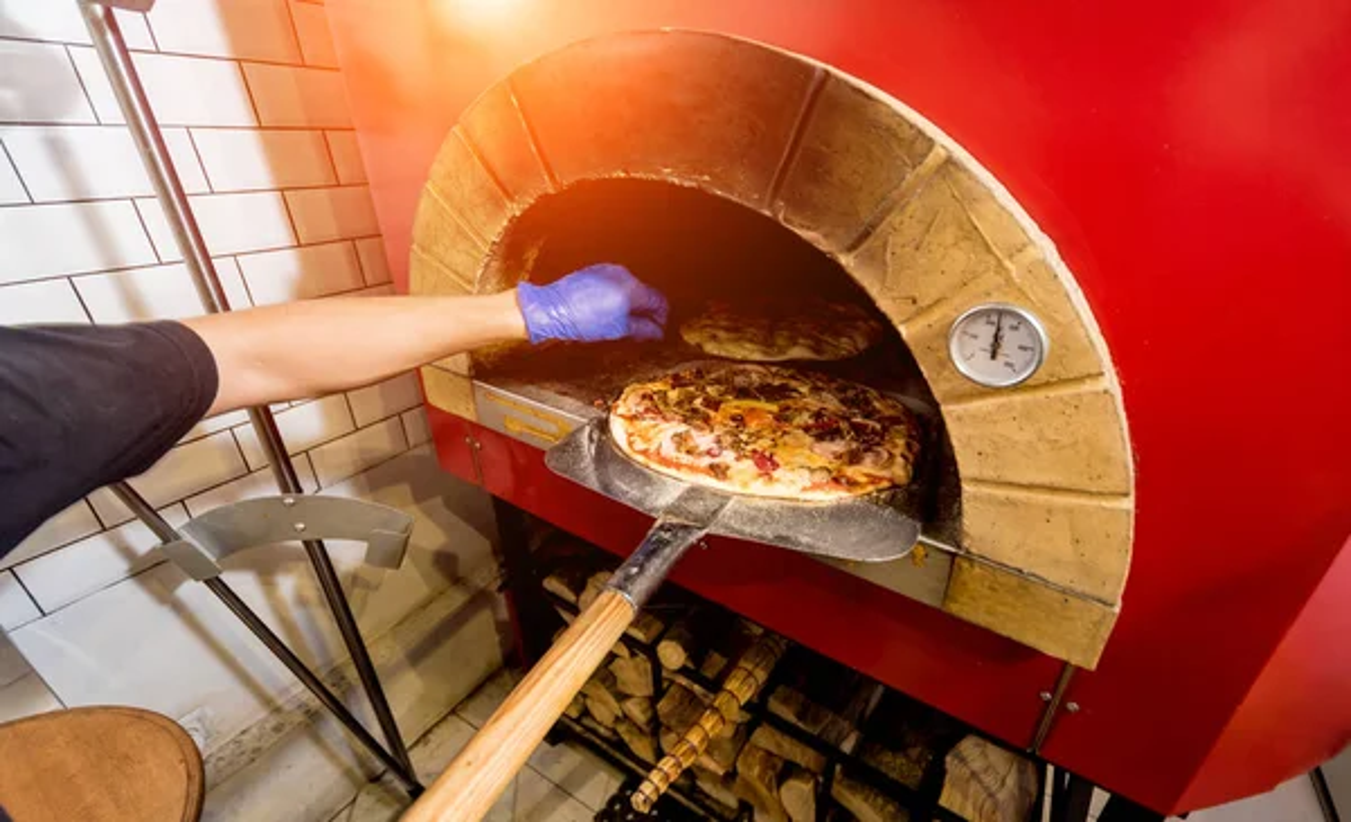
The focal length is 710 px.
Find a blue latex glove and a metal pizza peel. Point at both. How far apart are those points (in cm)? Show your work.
Blue latex glove: at (593, 307), depth ≈ 80.3 cm
Metal pizza peel: at (735, 510), depth ≈ 67.7 cm
Gap in the image plane ≈ 26.0 cm
Depth gap = 80.3 − 67.7 = 12.6 cm
Total distance = √(gap in the image plane² + depth gap²) = √(26.0² + 12.6²) = 28.9 cm
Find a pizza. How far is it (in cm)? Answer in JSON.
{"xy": [766, 431], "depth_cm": 83.1}
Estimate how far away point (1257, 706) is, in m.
0.565
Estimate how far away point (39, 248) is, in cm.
79.3
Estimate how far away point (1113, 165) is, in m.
0.484
